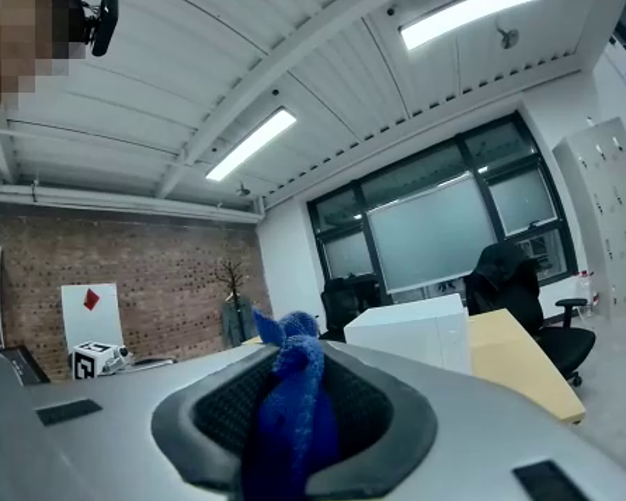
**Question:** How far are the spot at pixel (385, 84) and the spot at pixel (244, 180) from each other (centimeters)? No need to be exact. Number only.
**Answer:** 236

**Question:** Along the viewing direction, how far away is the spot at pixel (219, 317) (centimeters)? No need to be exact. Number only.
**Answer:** 308

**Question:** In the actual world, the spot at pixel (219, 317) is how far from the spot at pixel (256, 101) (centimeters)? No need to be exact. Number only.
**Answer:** 299

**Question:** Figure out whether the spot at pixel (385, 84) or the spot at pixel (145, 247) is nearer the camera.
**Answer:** spot at pixel (385, 84)

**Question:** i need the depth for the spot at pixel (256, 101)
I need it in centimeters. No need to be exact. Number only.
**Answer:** 170

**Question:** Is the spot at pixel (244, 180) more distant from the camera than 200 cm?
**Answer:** Yes

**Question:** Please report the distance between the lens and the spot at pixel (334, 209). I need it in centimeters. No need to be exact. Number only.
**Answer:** 374

